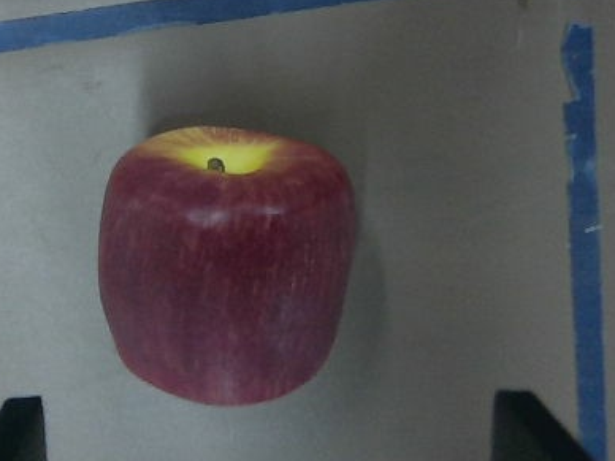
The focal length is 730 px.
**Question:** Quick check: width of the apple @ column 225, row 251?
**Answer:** About 6.9 cm

